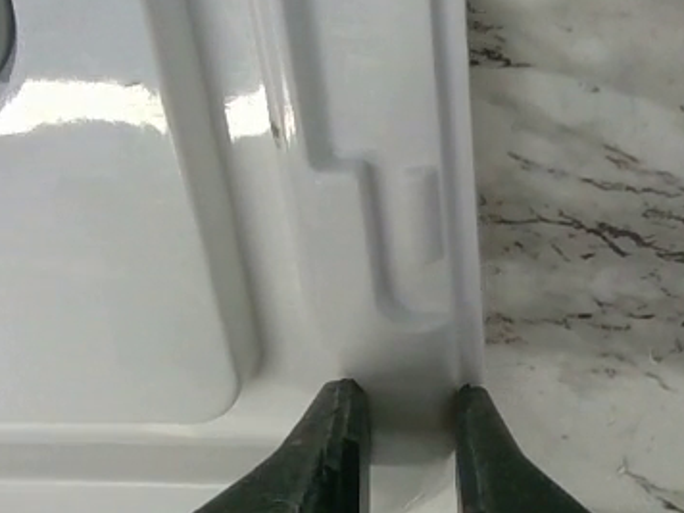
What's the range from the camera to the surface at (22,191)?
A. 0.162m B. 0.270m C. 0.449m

A

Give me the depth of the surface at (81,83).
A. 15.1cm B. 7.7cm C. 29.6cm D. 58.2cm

A

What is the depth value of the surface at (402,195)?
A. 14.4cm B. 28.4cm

A

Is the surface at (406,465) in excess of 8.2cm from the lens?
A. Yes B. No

A

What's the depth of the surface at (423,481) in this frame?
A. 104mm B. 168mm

B

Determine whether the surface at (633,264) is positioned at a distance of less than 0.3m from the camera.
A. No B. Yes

B

